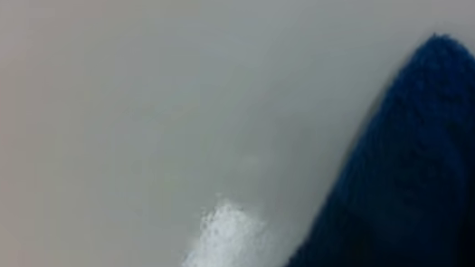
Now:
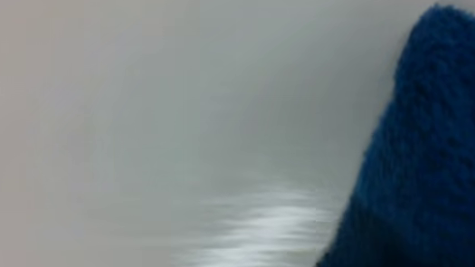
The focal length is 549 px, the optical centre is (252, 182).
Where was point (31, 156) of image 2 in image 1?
out of view
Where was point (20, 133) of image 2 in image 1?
out of view
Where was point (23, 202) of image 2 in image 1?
out of view
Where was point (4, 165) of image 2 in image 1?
out of view
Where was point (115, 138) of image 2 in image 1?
out of view
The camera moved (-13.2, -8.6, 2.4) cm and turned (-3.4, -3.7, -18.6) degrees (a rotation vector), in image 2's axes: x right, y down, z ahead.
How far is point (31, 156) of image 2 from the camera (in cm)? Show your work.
In image 1: out of view, so can't triangulate
Depth ≈ 13.0 cm
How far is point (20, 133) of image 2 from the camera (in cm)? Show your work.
In image 1: out of view, so can't triangulate
Depth ≈ 13.0 cm
